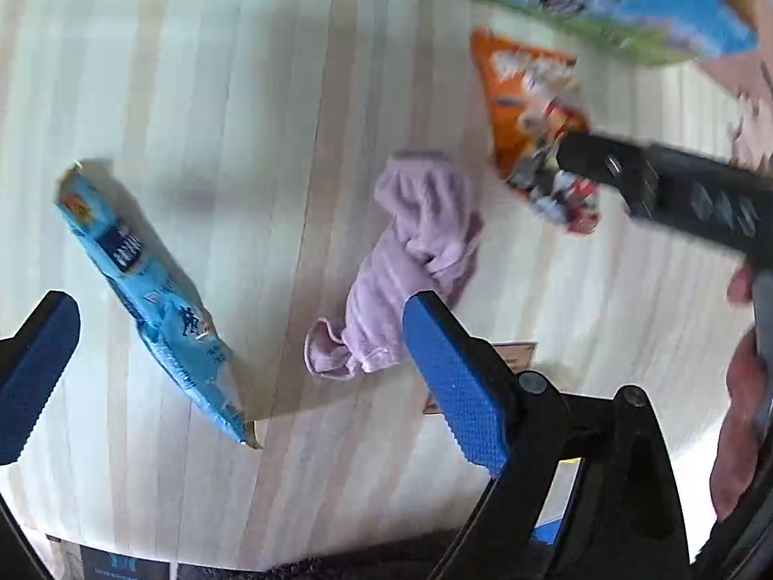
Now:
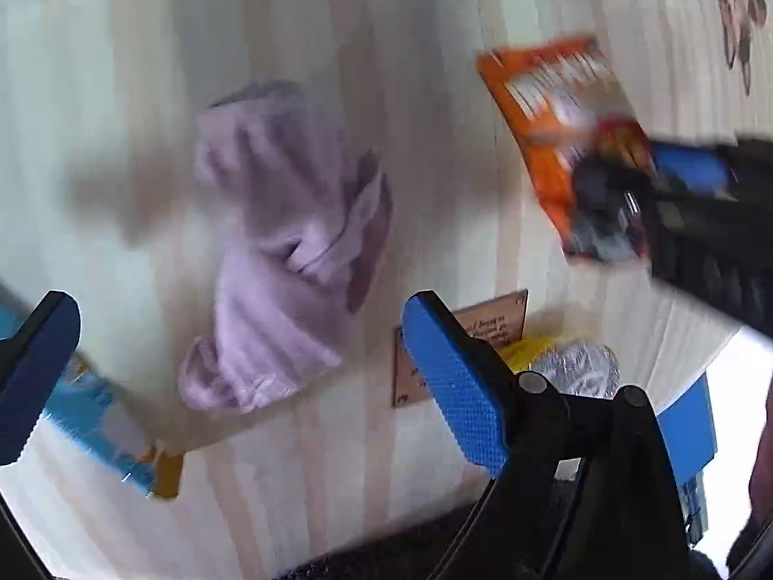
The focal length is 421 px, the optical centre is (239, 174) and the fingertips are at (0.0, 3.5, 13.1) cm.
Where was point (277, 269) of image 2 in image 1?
[417, 270]
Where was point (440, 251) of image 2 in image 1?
[489, 294]
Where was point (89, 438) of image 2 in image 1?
[204, 388]
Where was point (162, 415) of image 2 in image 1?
[259, 379]
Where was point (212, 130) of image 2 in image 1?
[401, 170]
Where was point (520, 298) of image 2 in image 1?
[530, 348]
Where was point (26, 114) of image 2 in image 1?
[237, 112]
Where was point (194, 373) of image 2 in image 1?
[316, 342]
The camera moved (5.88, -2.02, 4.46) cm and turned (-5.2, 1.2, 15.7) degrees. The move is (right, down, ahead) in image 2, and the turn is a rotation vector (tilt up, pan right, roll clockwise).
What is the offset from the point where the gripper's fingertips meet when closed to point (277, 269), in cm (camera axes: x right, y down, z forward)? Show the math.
Match in image 1: (417, 270)
Lens distortion: too large to triangulate
Estimated depth ≈ 12.3 cm
Right of the camera = (x - centre x) × depth / focal length = (277 - 239) × 12.3 / 421 = 1.1 cm
Down from the camera = (y - centre y) × depth / focal length = (269 - 174) × 12.3 / 421 = 2.8 cm
Offset = (right, down, depth) - fingertips = (1.1, 2.8, 12.3) - (0.0, 3.5, 13.1) = (1.1, -0.7, -0.8) cm
Between the fingers? yes
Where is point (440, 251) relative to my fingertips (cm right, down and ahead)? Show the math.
Match in image 1: (489, 294)
Lens distortion: large, but it has little effect on this depth
With the camera's turn undone = (489, 294) rotated by (5.2, -1.2, -15.7) degrees = (491, 184)
Disparity in y = 184 - 251 = -67 px
Pixels from centre = 184 - 174 = 10 px
Depth = (focal length × move down - pixels from centre × move ahead) / disparity = (421 × (-2.02) - 10 × 4.46) / (-67) = (-850.42 - 44.6) / (-67) = -895.02 / (-67) = 13.4 cm
Right of the camera ≈ 7.1 cm
Down from the camera ≈ 2.7 cm
Offset = (right, down, depth) - fingertips = (7.1, 2.7, 13.4) - (0.0, 3.5, 13.1) = (7.1, -0.8, 0.3) cm
Between the fingers? no
